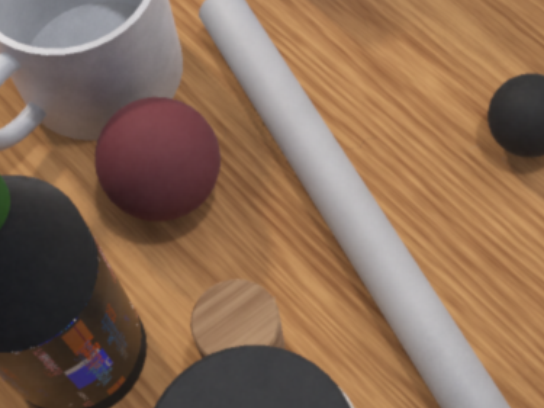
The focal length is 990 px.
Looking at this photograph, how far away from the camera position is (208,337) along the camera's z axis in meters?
0.396

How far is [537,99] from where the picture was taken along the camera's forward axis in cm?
44.1

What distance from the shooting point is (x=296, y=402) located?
1.097 ft

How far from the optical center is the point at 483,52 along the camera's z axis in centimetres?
49.9

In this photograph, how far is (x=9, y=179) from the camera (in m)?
0.329

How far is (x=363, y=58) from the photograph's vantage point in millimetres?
502

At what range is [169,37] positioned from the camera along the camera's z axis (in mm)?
469

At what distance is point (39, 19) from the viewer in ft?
1.676
